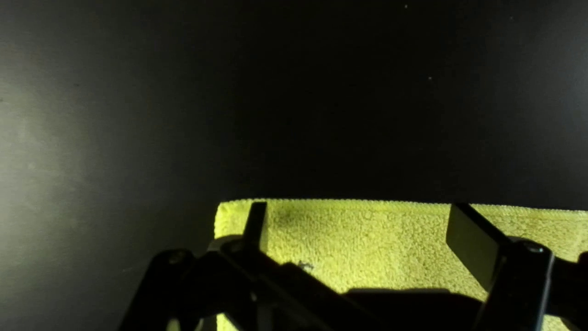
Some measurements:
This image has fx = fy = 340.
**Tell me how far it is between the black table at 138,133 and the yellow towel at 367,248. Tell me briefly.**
My estimate is 12.8cm.

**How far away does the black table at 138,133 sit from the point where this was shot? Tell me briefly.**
Roughly 15.4cm from the viewpoint.

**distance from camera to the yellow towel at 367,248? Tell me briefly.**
It's roughly 18.0cm from the lens.

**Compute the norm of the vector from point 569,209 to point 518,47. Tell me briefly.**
Straight line: 10.3cm.

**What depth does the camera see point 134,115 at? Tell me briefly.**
Somewhere near 15.2cm.

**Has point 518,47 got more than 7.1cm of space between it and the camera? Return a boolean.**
true

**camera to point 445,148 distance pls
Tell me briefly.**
Somewhere near 17.9cm.

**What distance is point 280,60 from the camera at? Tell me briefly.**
15.6cm.

